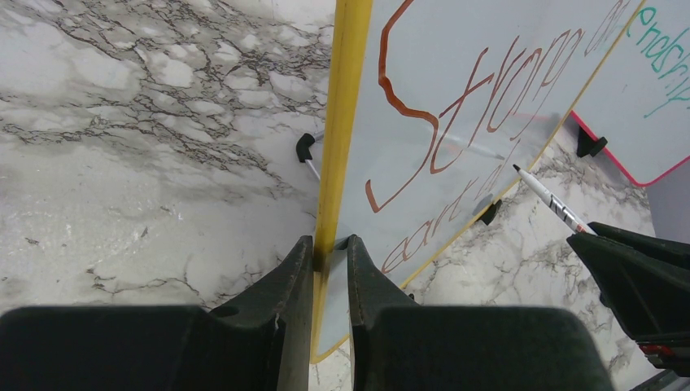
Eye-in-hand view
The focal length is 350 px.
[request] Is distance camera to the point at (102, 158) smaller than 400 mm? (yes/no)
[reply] Yes
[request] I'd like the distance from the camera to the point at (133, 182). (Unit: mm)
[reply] Roughly 229 mm from the viewpoint.
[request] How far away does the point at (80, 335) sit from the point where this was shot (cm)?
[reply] 3.3 cm, roughly.
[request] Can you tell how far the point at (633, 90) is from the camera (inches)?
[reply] The depth is 19.3 in.
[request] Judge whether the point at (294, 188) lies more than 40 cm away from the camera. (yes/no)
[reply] No
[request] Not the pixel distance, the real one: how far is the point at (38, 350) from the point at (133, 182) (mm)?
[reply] 229 mm or so.
